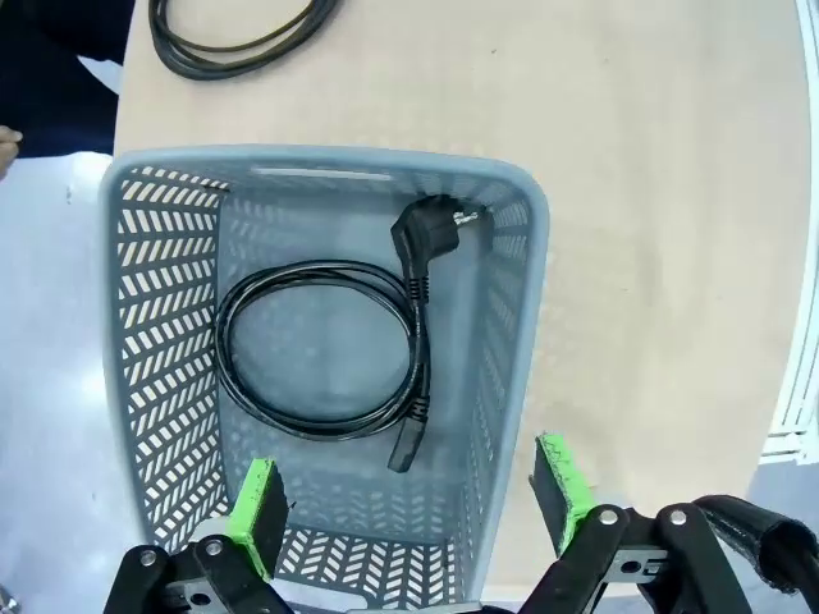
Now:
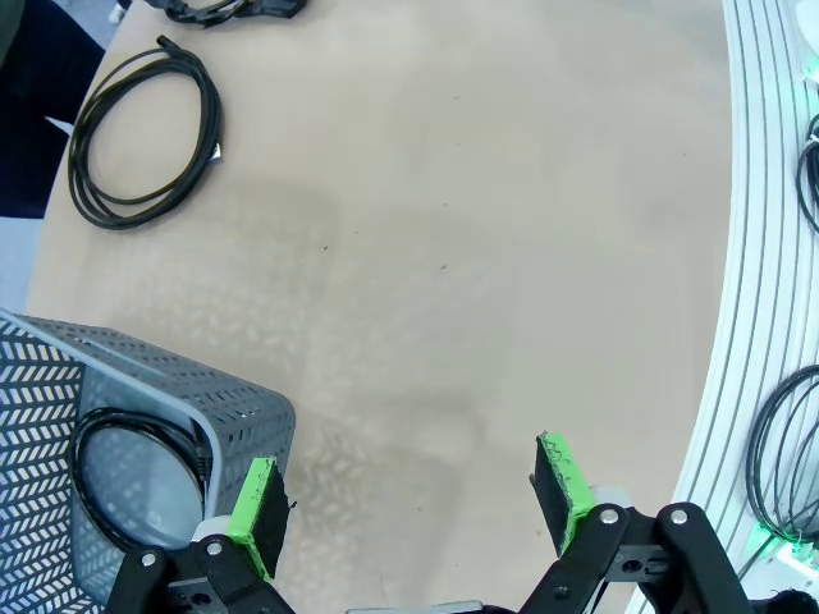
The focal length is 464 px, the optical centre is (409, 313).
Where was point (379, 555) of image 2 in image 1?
[592, 346]
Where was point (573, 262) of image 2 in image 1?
[703, 56]
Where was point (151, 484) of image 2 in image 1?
[333, 344]
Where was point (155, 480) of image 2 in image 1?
[339, 337]
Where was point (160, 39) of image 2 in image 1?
out of view
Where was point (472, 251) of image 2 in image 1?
[625, 46]
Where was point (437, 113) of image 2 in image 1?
out of view
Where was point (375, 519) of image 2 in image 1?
[586, 308]
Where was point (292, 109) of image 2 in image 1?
out of view
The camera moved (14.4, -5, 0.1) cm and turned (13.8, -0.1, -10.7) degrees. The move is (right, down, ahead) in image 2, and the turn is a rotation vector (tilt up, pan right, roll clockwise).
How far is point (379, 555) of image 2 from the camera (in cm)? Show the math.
In image 1: (592, 346)
Lens distortion: too large to triangulate
Depth by eye ~ 30.5 cm
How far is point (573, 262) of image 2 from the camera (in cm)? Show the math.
In image 1: (703, 56)
Lens distortion: too large to triangulate
Depth by eye ~ 30.1 cm
